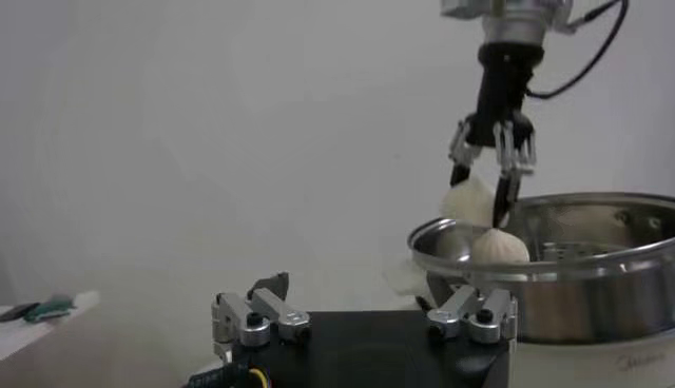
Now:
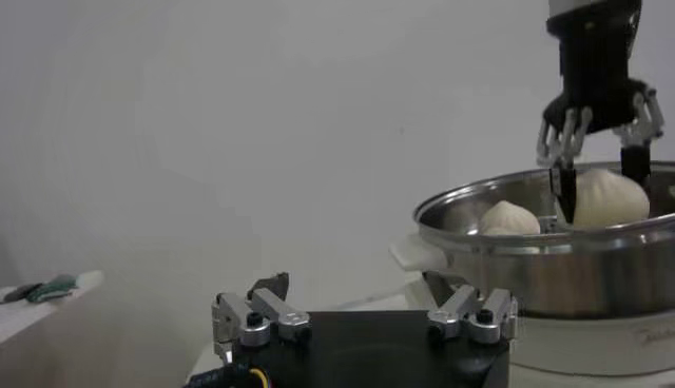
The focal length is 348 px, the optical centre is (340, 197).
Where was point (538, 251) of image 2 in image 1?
[526, 278]
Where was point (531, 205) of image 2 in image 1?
[520, 233]
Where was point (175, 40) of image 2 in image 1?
[182, 68]
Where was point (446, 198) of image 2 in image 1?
[439, 225]
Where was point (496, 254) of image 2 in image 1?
[486, 280]
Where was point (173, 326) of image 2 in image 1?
[166, 348]
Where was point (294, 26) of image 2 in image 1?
[296, 58]
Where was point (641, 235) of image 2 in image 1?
[621, 264]
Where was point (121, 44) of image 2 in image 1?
[130, 71]
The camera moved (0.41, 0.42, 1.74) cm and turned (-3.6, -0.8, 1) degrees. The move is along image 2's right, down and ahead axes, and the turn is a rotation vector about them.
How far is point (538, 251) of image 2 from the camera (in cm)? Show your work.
In image 1: (526, 278)
Lens distortion: small
With the camera's turn undone = (526, 278) rotated by (3.6, 0.8, -1) degrees = (531, 253)
Shift in x = 531 - 538 = -7 px, too small to triangulate
Depth ≈ 27.7 cm
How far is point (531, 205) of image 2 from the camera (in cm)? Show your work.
In image 1: (520, 233)
Lens distortion: small
With the camera's turn undone = (520, 233) rotated by (3.6, 0.8, -1) degrees = (526, 208)
Shift in x = 526 - 531 = -5 px, too small to triangulate
Depth ≈ 51.1 cm
